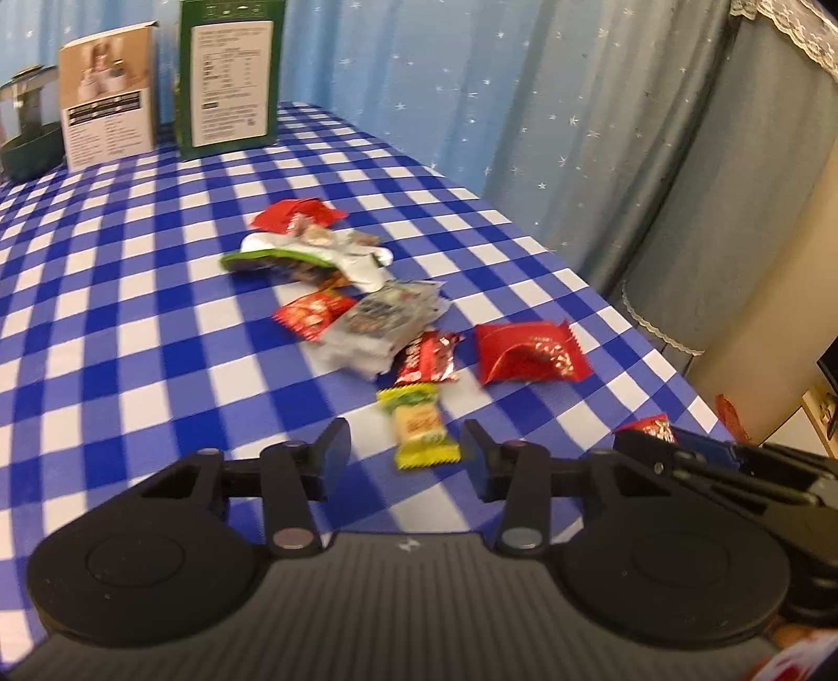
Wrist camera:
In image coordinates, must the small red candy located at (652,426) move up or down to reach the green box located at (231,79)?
up
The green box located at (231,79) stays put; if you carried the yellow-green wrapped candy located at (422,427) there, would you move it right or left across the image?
left
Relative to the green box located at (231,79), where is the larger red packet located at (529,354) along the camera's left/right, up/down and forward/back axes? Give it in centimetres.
26.9cm right, 29.9cm down and 13.1cm back
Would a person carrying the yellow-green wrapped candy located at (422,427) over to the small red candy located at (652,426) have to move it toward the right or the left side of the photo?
right
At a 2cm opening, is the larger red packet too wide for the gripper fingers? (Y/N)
Y
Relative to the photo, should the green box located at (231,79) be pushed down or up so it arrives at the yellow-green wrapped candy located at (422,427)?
down
